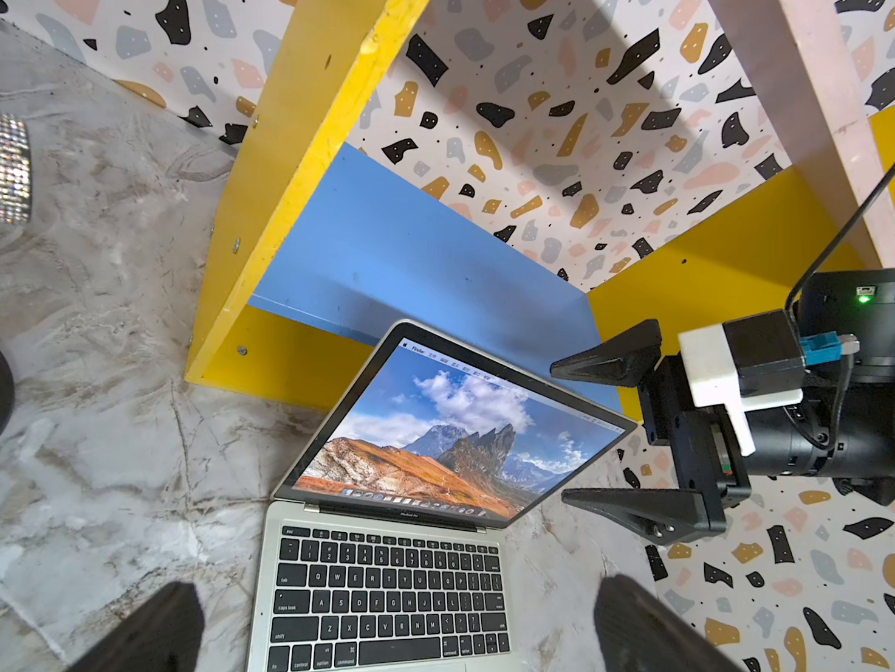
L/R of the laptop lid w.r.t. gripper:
right
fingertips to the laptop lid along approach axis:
214 millimetres
